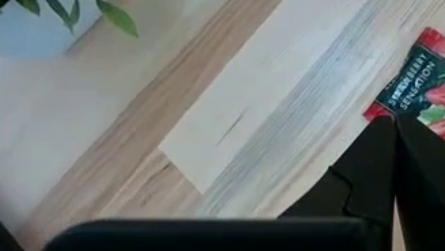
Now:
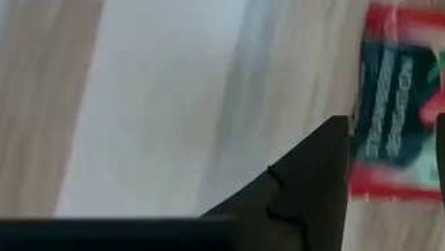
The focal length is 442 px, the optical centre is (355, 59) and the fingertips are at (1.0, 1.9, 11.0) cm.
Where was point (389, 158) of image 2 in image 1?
[399, 109]
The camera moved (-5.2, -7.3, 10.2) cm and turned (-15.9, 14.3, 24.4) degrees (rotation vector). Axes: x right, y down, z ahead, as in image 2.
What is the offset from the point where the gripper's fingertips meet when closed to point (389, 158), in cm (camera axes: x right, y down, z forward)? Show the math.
Match in image 1: (399, 109)
Lens distortion: small
With the camera's turn undone = (399, 109) rotated by (15.9, -14.3, -24.4) degrees = (281, -11)
Disparity in y = -11 - 158 = -169 px
Pixels from centre = -11 - 59 = -70 px
Depth = (focal length * move down - pixels from centre * move ahead) / disparity = (442 * (-7.3) - (-70) * 10.2) / (-169) = (-3226.6 - (-714)) / (-169) = -2512.6 / (-169) = 14.9 cm
Right of the camera = (x - centre x) * depth / focal length = (389 - 355) * 14.9 / 442 = 1.1 cm
Down from the camera = (y - centre y) * depth / focal length = (158 - 59) * 14.9 / 442 = 3.3 cm
From the fingertips = (right, down, depth) - fingertips = (1.1, 3.3, 14.9) - (1.0, 1.9, 11.0) = (0.1, 1.4, 3.9) cm
Would the fingertips close on that exact spot? no
